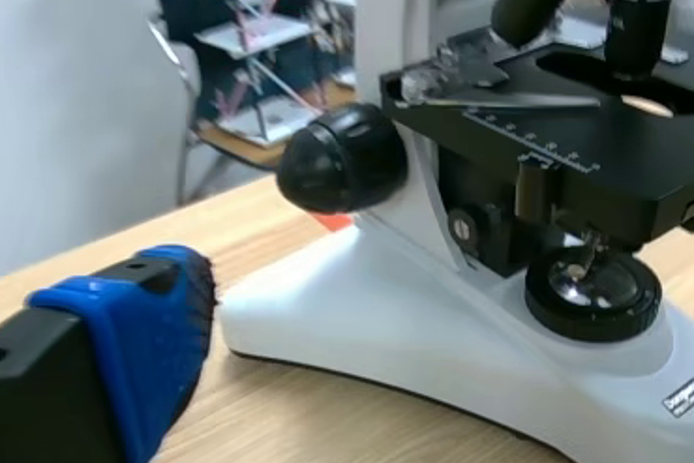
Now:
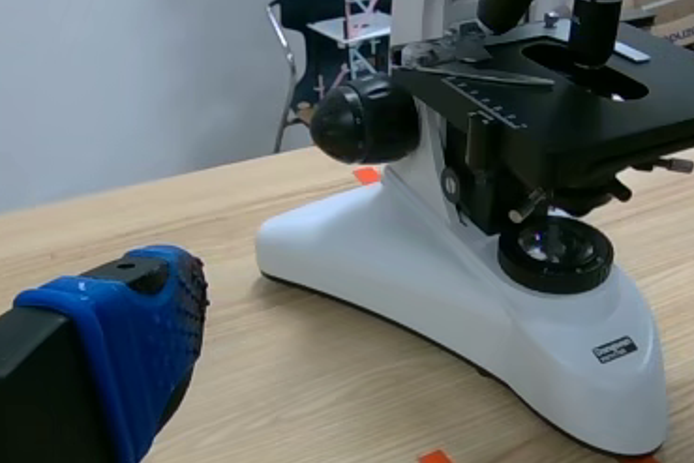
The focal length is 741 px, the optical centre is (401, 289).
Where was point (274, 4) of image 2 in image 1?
[158, 20]
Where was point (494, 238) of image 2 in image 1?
[515, 282]
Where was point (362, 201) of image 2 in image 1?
[341, 253]
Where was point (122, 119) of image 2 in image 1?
[4, 164]
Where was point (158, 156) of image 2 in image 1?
[50, 199]
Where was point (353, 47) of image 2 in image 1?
[252, 57]
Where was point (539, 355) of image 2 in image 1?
[602, 417]
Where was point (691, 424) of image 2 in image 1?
out of view
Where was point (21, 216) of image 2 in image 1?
out of view
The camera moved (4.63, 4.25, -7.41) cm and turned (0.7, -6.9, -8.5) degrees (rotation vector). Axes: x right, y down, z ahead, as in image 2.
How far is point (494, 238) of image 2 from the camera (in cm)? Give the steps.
Same point in image 1: (515, 282)
Lens distortion: small
Corrected for the turn = (515, 282) rotated by (-0.7, 6.9, 8.5) degrees = (607, 315)
Parallax in x = 607 - 494 = 113 px
Pixels from centre = 607 - 401 = 206 px
Depth = (focal length * move right - pixels from centre * move ahead) / parallax = (741 * 4.63 - 206 * (-7.41)) / 113 = (3430.83 - (-1526.46)) / 113 = 4957.29 / 113 = 43.9 cm
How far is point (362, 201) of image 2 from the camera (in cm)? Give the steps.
Same point in image 1: (341, 253)
Lens distortion: small
Corrected for the turn = (341, 253) rotated by (-0.7, 6.9, 8.5) degrees = (435, 260)
Parallax in x = 435 - 362 = 73 px
Pixels from centre = 435 - 401 = 34 px
Depth = (focal length * move right - pixels from centre * move ahead) / parallax = (741 * 4.63 - 34 * (-7.41)) / 73 = (3430.83 - (-251.94)) / 73 = 3682.77 / 73 = 50.4 cm
